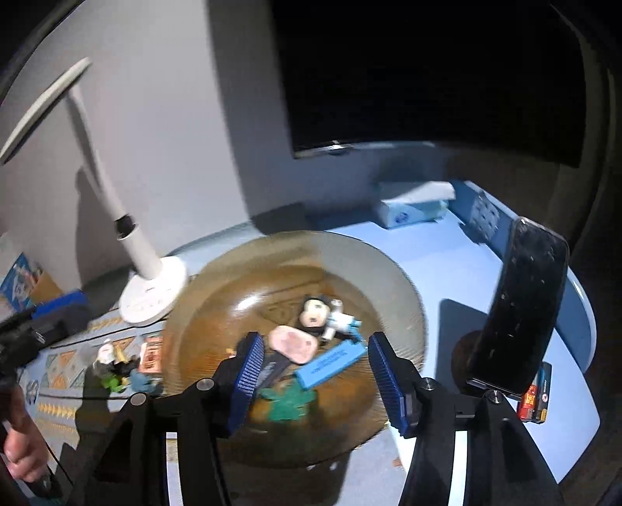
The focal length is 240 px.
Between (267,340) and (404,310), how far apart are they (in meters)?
0.163

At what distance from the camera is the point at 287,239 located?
31.0 cm

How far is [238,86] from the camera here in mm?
265

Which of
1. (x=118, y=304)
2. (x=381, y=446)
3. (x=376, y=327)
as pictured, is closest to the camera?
(x=381, y=446)

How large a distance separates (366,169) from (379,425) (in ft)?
1.357

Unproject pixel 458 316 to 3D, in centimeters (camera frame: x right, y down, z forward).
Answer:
(19.1, 5.3, 27.2)

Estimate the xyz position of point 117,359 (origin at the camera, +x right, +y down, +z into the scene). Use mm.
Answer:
(-318, 136, 273)

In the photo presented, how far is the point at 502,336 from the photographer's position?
160 millimetres

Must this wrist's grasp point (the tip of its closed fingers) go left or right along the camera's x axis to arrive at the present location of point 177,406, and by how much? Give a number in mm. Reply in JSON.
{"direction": "left", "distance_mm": 48}

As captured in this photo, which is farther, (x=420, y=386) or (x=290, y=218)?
(x=290, y=218)

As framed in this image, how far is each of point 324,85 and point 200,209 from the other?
0.301m

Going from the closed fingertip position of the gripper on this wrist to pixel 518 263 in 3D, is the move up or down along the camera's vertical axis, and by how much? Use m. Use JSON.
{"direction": "up", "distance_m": 0.048}

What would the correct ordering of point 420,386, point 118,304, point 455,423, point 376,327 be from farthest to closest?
point 118,304 > point 376,327 > point 420,386 > point 455,423

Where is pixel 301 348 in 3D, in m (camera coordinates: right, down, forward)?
(-0.014, 0.080, 0.255)

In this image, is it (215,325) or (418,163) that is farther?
(418,163)

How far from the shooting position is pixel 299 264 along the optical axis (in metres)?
0.327

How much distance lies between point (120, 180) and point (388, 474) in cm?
57.0

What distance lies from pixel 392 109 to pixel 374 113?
0.027 metres

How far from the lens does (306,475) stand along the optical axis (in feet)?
0.554

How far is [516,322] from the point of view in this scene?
6.07 inches

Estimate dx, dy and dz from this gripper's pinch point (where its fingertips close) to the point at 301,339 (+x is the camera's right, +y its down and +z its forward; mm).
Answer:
(-15, 35, 132)

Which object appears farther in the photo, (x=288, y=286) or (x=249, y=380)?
(x=288, y=286)

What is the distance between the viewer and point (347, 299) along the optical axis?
1.017ft

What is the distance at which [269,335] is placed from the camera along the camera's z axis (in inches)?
10.80

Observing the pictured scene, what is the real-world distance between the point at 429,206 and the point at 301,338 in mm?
327

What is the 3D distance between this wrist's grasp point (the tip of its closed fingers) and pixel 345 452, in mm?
86

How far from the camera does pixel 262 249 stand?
1.024ft
